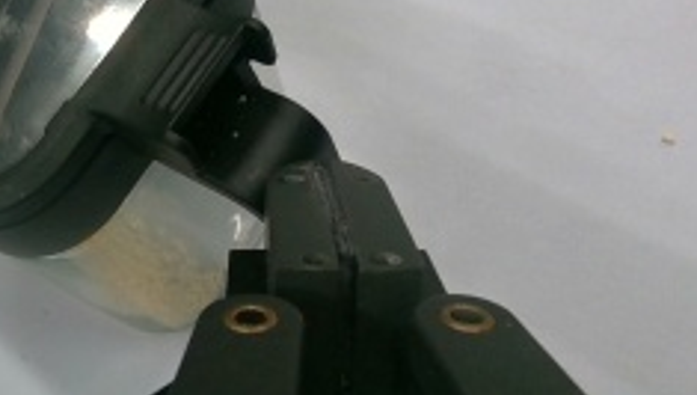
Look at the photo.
<question>Which has the larger depth value, point (149, 224) or point (60, 126)?</question>
<answer>It would be point (149, 224).</answer>
<question>Tell me the distance from the viewpoint to point (143, 138).</question>
<answer>I'd estimate 3.8 inches.</answer>
<question>Could you estimate how far point (197, 57) is from the camera?</question>
<answer>Somewhere near 3.9 inches.</answer>
<question>Checking: how far is point (10, 60) from my camera right now?</question>
<answer>Roughly 3.9 inches from the viewpoint.</answer>
<question>Give me the depth of point (651, 369).</question>
<answer>About 6.0 inches.</answer>
<question>what is distance of point (550, 227) to the camera</question>
<answer>That's 6.7 inches.</answer>
